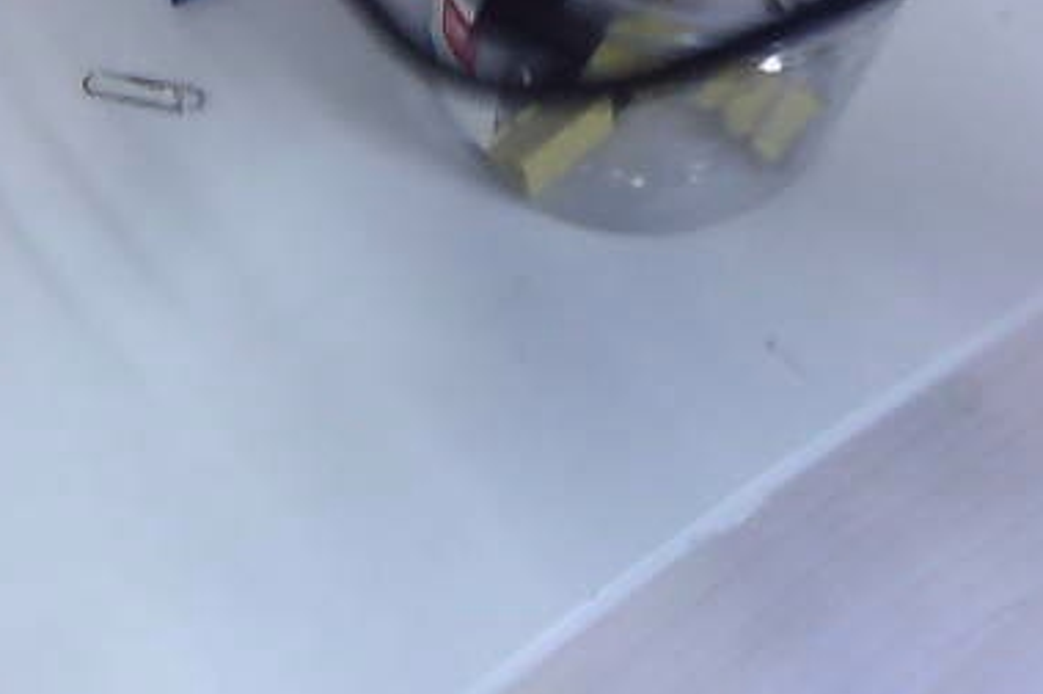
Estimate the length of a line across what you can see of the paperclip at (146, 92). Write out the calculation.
Physical size: about 2.9 cm
Edge pixels: (80, 83), (206, 101)
Apparent size = sqrt((206 - 80)^2 + (101 - 83)^2) = 127 px
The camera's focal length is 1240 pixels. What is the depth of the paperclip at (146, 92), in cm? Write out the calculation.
Depth = focal length * physical size / apparent size = 1240 * 2.9 / 127 = 28.3 cm
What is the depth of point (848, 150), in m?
0.291
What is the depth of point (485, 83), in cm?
26.1
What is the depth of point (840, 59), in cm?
29.8
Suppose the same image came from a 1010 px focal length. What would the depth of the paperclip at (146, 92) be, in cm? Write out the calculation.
Depth = focal length * physical size / apparent size = 1010 * 2.9 / 127 = 23.1 cm
